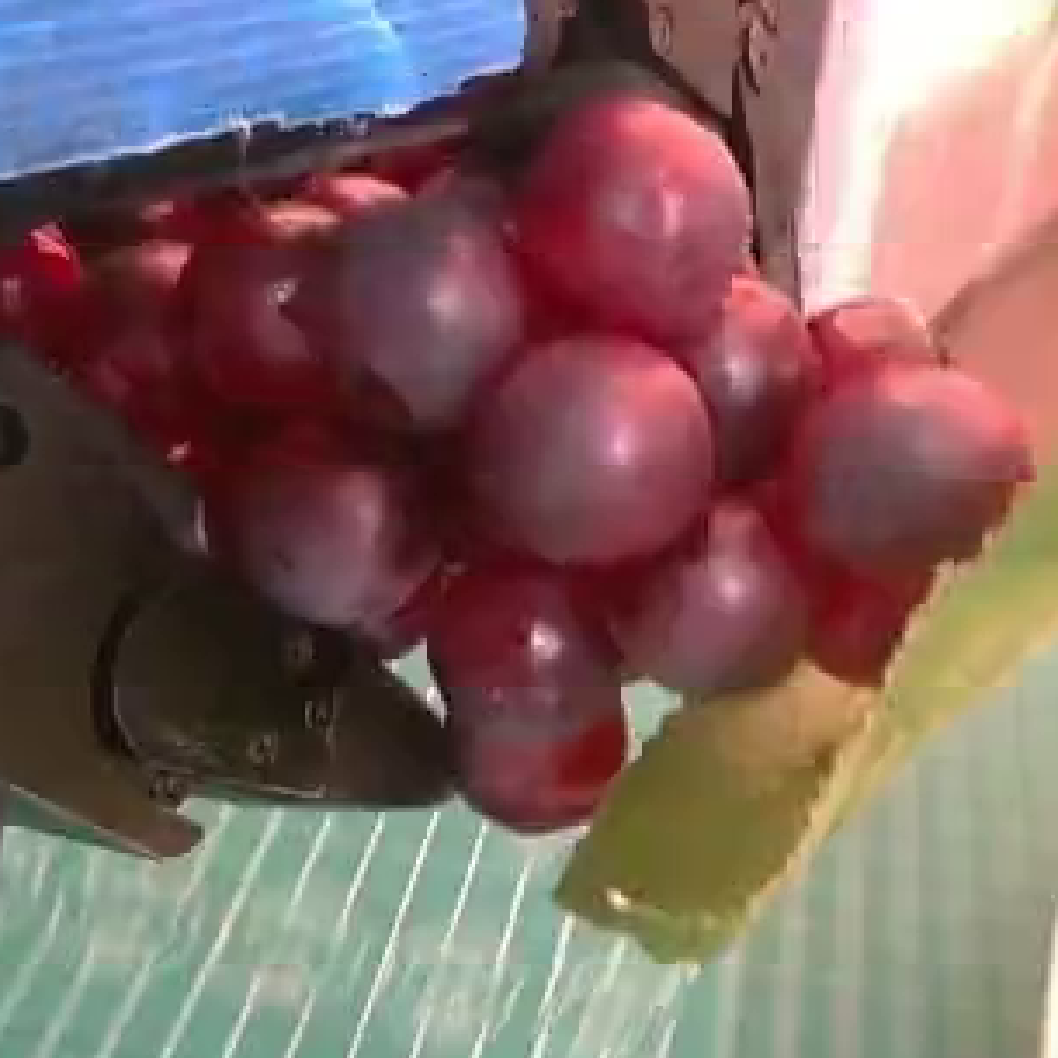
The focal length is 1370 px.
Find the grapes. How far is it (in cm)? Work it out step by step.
Pixel: (539, 407)
Opposite edges: (466, 452), (712, 452)
Size in pixels = 712 - 466 = 246 px
Actual size ~ 2.0 cm
Depth = focal length * actual size / size in pixels = 1370 * 2.0 / 246 = 11.1 cm
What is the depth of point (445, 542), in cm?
11.7
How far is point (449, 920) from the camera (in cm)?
25.6
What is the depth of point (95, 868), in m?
0.263
